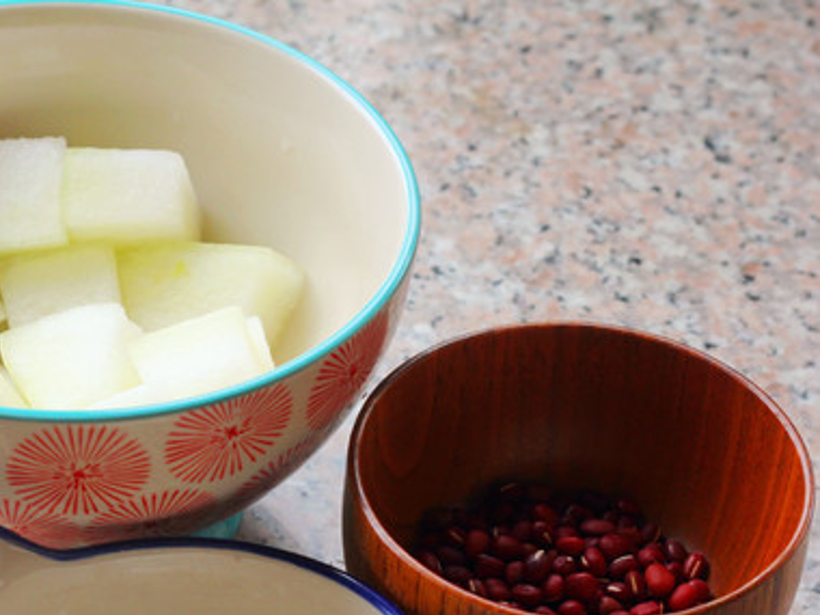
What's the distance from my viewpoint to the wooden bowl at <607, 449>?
As far as I can tell, the wooden bowl at <607, 449> is 26.1 inches from the camera.
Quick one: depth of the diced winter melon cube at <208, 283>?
Seen from the camera, the diced winter melon cube at <208, 283> lies at a depth of 26.3 inches.
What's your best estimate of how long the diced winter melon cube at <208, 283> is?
Lengthwise, the diced winter melon cube at <208, 283> comes in at around 1.8 inches.
